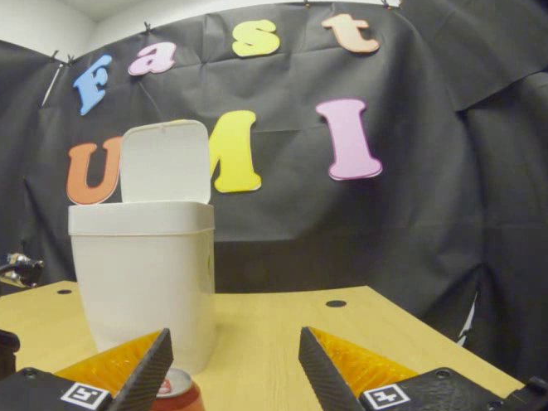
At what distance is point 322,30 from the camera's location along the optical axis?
83.2 centimetres

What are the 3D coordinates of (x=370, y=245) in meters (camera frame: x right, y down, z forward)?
(0.290, 0.131, 0.748)

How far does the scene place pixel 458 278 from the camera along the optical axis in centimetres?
68.3

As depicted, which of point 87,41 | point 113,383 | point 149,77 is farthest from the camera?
point 87,41

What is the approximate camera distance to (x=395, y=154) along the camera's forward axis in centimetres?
74.0

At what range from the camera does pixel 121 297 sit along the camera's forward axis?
0.282 metres

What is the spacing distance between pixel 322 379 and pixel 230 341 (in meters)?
0.404

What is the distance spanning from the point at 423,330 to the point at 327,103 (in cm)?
75.3

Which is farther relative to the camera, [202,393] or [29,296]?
[29,296]

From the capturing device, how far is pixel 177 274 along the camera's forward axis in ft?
0.984

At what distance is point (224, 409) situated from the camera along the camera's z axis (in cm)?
22.7

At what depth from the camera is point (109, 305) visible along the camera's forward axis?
0.280 m

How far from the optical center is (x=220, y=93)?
0.858m

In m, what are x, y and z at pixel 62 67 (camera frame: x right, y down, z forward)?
(-1.227, -0.997, 1.003)

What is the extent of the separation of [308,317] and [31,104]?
1655mm

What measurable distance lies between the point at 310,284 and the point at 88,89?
137.7 centimetres

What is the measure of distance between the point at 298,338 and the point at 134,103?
1.067 metres

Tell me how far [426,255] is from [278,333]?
538 millimetres

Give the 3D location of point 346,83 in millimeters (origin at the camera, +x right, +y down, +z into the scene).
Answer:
(258, -466, 787)

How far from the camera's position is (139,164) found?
19.01 inches

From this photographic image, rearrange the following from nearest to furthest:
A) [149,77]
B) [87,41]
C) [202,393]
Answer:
[202,393]
[149,77]
[87,41]

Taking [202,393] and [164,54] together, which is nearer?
[202,393]
